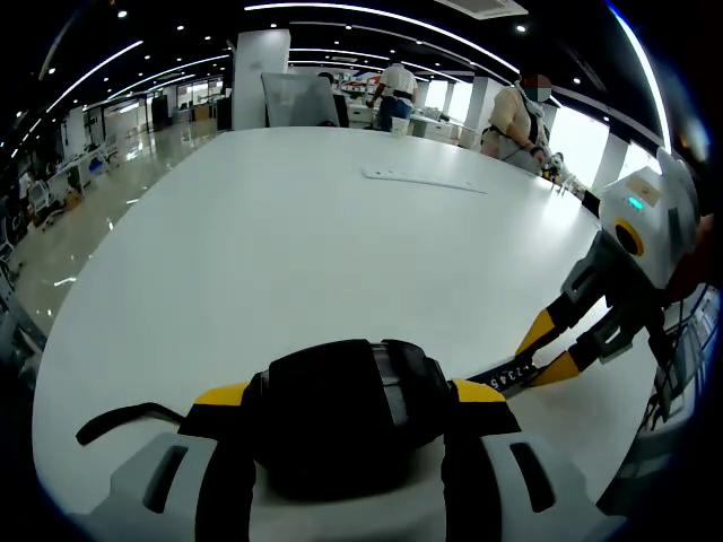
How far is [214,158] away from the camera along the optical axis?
0.472 meters

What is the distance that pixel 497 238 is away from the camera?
339mm

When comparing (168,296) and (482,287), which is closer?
(168,296)

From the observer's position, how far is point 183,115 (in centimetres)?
289.2

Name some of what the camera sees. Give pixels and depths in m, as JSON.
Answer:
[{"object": "black tape measure", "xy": [338, 434], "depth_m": 0.062}]

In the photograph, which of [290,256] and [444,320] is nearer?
[444,320]

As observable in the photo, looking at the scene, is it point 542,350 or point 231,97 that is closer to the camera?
point 542,350

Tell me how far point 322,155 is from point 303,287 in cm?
43.6

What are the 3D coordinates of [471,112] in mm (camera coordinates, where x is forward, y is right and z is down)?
(4142, 2679, -3884)

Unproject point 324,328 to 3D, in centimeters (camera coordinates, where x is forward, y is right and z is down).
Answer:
(18.2, -2.5, 3.9)

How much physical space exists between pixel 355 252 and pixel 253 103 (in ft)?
14.002

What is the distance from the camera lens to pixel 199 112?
3009 mm

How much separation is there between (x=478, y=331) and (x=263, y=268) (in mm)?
212

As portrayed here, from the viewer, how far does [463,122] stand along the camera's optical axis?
440.9 centimetres

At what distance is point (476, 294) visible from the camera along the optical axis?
0.769 ft

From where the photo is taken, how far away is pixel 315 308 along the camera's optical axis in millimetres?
194

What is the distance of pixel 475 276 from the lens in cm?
25.6

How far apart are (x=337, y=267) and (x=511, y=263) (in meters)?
0.247
